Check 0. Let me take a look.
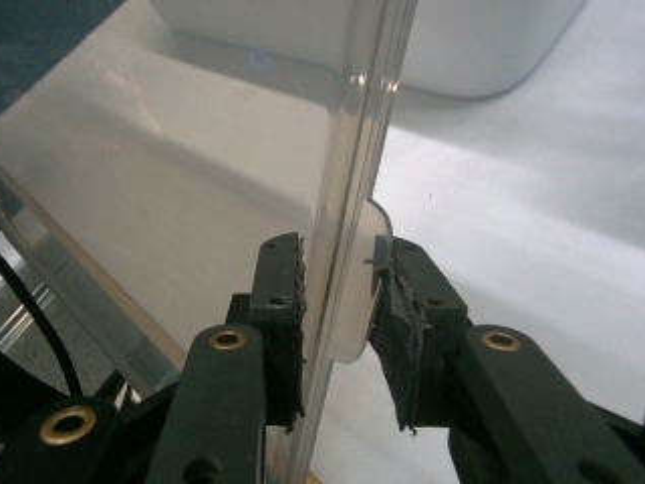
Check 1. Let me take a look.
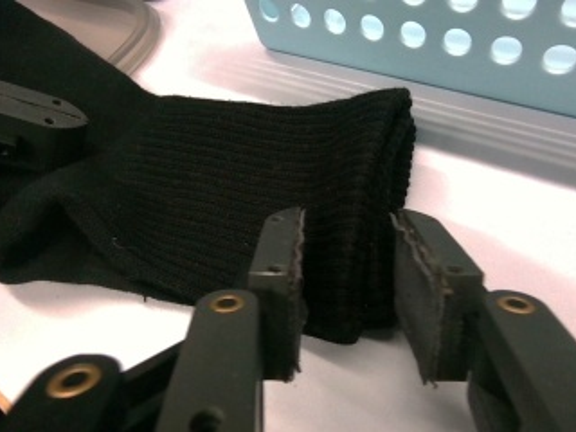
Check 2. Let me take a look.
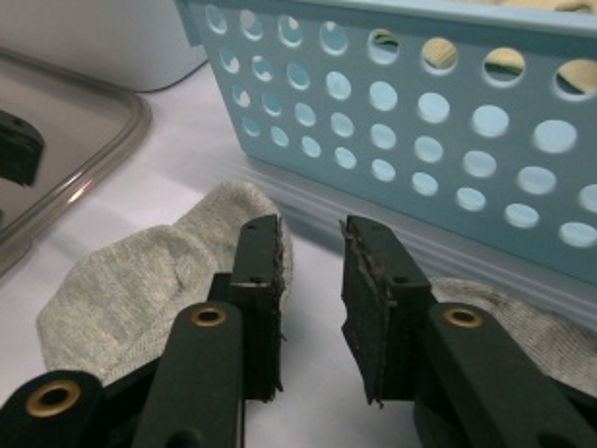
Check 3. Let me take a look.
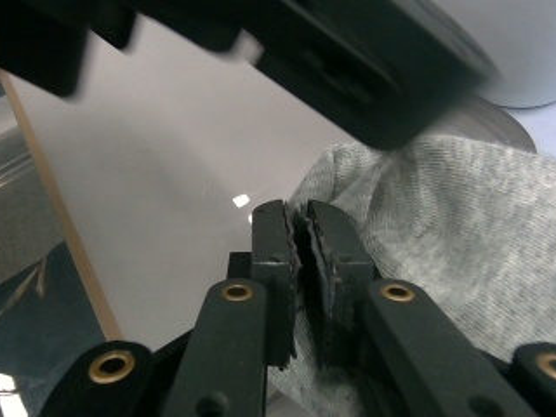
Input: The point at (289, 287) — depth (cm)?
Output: 7.5 cm
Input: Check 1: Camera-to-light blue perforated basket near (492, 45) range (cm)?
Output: 11.4 cm
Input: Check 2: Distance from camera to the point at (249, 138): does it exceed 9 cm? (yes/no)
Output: yes
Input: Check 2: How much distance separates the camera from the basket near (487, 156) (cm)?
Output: 11.9 cm
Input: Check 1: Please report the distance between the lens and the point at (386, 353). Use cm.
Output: 9.7 cm
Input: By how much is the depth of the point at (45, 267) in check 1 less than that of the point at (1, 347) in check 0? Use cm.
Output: 89.2 cm
